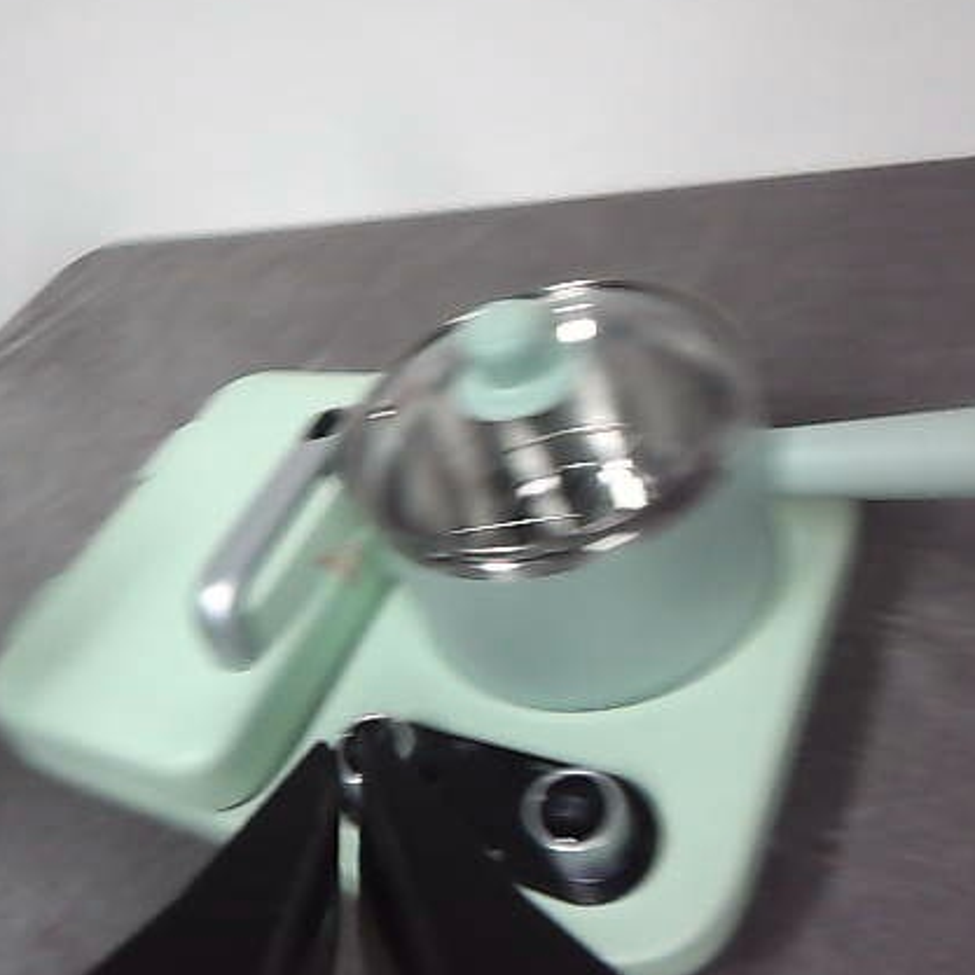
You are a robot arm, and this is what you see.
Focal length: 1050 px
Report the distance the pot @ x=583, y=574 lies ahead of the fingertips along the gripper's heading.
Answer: 8.6 inches
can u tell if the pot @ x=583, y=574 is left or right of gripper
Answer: Right
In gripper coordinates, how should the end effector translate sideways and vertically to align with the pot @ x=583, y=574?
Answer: Right by 3.1 inches / down by 2.8 inches
